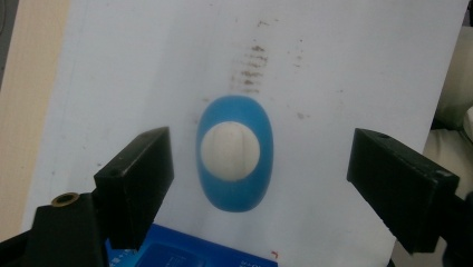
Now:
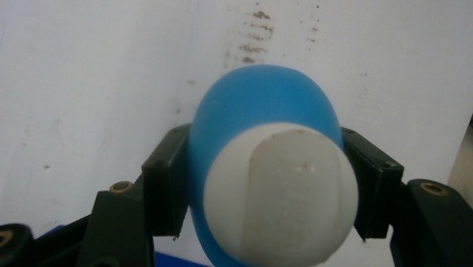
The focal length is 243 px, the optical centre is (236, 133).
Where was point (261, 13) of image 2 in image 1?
[258, 47]
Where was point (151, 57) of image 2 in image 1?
[176, 82]
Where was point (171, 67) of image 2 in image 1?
[190, 89]
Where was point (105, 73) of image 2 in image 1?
[142, 95]
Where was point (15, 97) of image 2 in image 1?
[79, 113]
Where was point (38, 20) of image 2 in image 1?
[97, 58]
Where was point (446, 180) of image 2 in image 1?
hidden
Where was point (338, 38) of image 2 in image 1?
[318, 63]
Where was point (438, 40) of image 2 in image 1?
[400, 63]
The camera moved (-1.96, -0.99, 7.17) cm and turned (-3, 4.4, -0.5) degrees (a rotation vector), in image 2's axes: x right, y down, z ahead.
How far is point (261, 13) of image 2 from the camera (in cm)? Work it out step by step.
Same point in image 1: (258, 47)
Lens distortion: small
Without the rotation = (258, 47) rotated by (3, -4.4, 0.5) degrees = (240, 33)
Parallax in x = 240 - 261 = -21 px
Pixels from centre = 240 - 236 = 4 px
Depth = (focal length * move right - pixels from centre * move ahead) / parallax = (243 * (-1.96) - 4 * 7.17) / (-21) = (-476.28 - 28.68) / (-21) = -504.96 / (-21) = 24.0 cm
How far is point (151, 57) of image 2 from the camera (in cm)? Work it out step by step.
Same point in image 1: (176, 82)
Lens distortion: small
Without the rotation = (176, 82) rotated by (3, -4.4, 0.5) degrees = (155, 67)
Parallax in y = 67 - 57 = 10 px
Pixels from centre = 67 - 133 = -66 px
Depth = (focal length * move down - pixels from centre * move ahead) / parallax = (243 * (-0.99) - (-66) * 7.17) / 10 = (-240.57 - (-473.22)) / 10 = 232.65 / 10 = 23.3 cm
